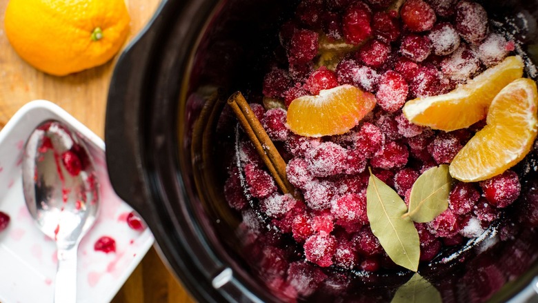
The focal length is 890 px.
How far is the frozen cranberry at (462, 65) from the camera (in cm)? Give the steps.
Endpoints: (444, 76), (473, 52)
Real size ~ 2.0 cm
Size in pixels = sqrt((473 - 444)**2 + (76 - 52)**2) = 38 px
Distance = focal length * real size / size in pixels = 890 * 2.0 / 38 = 46.8 cm
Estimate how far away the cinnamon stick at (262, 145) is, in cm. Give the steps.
Endpoints: (232, 95), (297, 198)
Real size ~ 6.5 cm
Size in pixels = sqrt((297 - 232)**2 + (198 - 95)**2) = 122 px
Distance = focal length * real size / size in pixels = 890 * 6.5 / 122 = 47.4 cm
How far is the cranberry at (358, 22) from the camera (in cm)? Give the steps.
Endpoints: (356, 1), (356, 44)
Real size ~ 2.2 cm
Size in pixels = 44 - 1 = 43 px
Distance = focal length * real size / size in pixels = 890 * 2.2 / 43 = 45.5 cm
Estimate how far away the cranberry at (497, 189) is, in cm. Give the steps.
Endpoints: (485, 198), (520, 183)
Real size ~ 2.0 cm
Size in pixels = sqrt((520 - 485)**2 + (198 - 183)**2) = 38 px
Distance = focal length * real size / size in pixels = 890 * 2.0 / 38 = 46.8 cm
